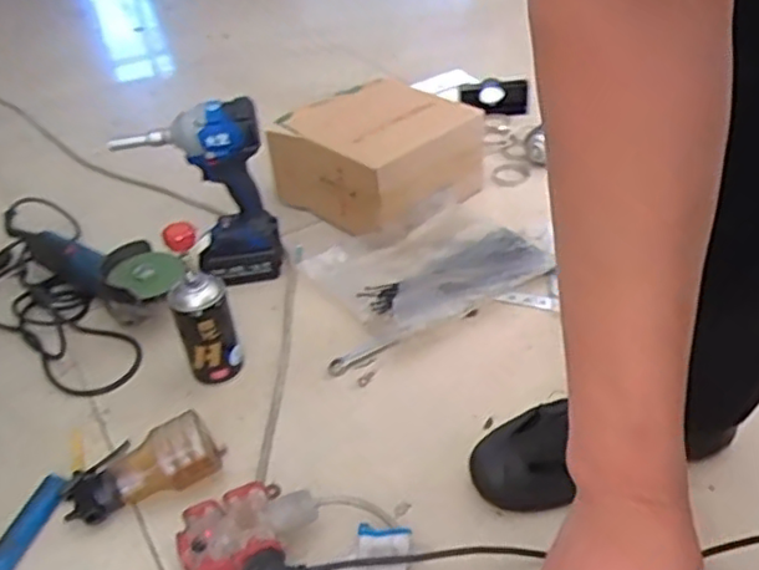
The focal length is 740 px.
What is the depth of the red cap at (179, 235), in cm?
78.3
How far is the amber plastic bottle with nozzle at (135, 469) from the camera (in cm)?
76.4
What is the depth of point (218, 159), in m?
0.926
